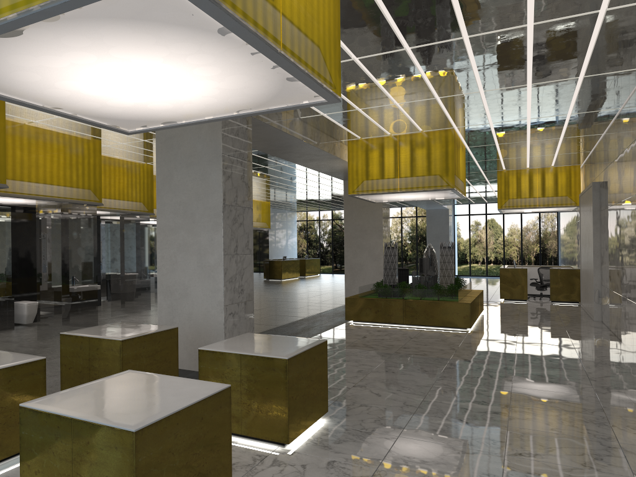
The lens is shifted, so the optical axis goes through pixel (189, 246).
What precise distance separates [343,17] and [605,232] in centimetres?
1376

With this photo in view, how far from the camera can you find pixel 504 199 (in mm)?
24002

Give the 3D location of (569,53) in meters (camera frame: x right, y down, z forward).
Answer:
(6.75, -3.42, 9.38)

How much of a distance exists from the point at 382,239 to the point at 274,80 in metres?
18.4

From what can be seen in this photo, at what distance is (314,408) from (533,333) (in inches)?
439

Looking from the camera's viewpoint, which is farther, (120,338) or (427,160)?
(427,160)

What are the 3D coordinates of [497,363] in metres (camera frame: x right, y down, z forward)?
(6.52, 2.48, 11.24)

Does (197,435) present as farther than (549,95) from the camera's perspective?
No

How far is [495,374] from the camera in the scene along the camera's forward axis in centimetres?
1027

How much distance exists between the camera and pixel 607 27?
325 inches

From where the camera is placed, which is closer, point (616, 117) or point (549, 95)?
point (549, 95)

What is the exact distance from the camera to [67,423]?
4315 mm

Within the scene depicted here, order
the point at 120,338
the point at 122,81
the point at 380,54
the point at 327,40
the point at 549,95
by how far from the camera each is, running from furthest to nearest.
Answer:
1. the point at 549,95
2. the point at 380,54
3. the point at 120,338
4. the point at 327,40
5. the point at 122,81

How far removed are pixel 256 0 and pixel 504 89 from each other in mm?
9908

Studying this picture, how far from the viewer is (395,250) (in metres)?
18.8

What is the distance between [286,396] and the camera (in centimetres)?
648

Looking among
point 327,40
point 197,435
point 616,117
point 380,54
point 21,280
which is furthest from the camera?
point 21,280

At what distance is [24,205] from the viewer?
57.4 feet

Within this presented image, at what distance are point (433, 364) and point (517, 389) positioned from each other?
6.79 ft

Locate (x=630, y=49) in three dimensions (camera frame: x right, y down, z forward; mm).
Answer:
(7716, -3430, 9248)

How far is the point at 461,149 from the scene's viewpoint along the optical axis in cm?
1698

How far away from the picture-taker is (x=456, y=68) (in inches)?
400

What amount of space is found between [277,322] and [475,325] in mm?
6098
